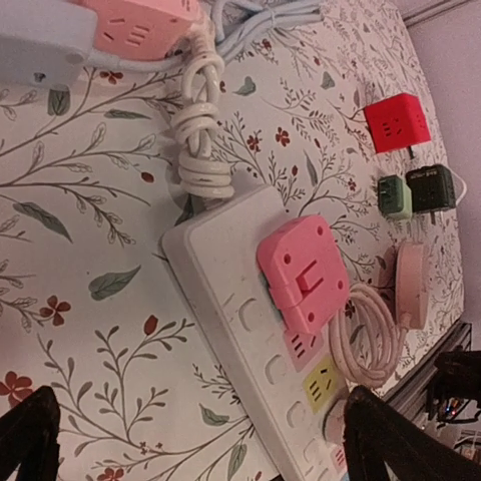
**A laser rangefinder at the camera fires one pulse that strikes both the pink plug at pixel [299, 258] and the green plug at pixel [395, 194]. Does the reflection off the pink plug at pixel [299, 258] come back later?
[A] no
[B] yes**
[A] no

**Making a collage where they overlap and the real depth order is kept, which of the green plug at pixel [395, 194] or the pink plug at pixel [299, 258] goes behind?
[A] the pink plug
[B] the green plug**
[B] the green plug

**Sliding the green plug at pixel [395, 194] toward the pink plug at pixel [299, 258]? Push it right or left, as the camera sees it?
[A] left
[B] right**
[A] left

